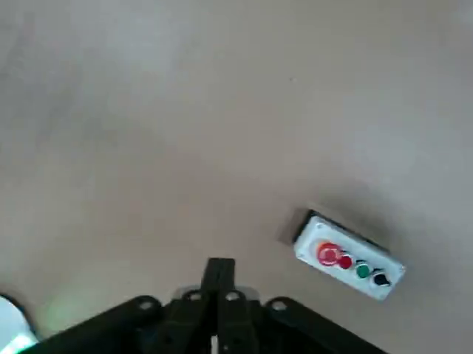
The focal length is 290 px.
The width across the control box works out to 0.080 m.
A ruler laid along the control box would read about 0.179 m.
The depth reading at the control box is 0.452 m.
